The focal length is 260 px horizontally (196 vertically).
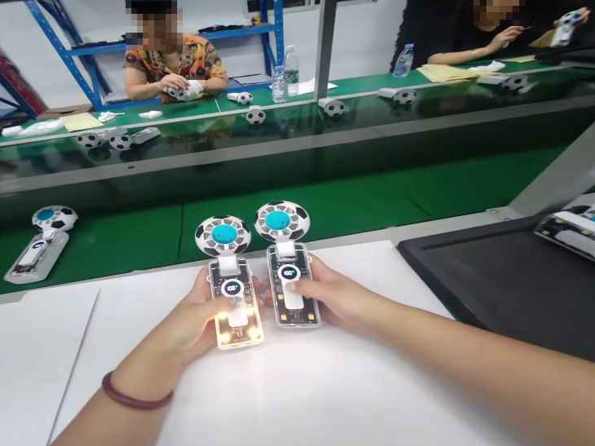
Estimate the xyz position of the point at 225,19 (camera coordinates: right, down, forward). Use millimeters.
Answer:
(-660, -2570, 2056)

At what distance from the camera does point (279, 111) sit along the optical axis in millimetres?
1039

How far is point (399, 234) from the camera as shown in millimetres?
418

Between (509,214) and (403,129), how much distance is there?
0.422 metres

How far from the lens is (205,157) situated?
0.660 metres

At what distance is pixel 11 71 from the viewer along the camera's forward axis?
192.0cm

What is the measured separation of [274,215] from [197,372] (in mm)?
215

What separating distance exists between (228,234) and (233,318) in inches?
4.29

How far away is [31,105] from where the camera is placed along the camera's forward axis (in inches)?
89.14

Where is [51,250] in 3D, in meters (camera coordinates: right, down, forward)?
(-0.392, 0.062, 0.357)

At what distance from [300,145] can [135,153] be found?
1.654 ft

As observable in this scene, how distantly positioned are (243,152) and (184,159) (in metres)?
0.168

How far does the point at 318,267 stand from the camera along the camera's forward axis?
305 mm

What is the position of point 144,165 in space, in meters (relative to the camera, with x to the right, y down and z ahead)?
(-0.396, -0.196, 0.589)

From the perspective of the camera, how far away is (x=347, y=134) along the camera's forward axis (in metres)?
0.749

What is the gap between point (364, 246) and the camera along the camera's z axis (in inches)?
15.49

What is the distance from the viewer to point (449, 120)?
2.557 feet
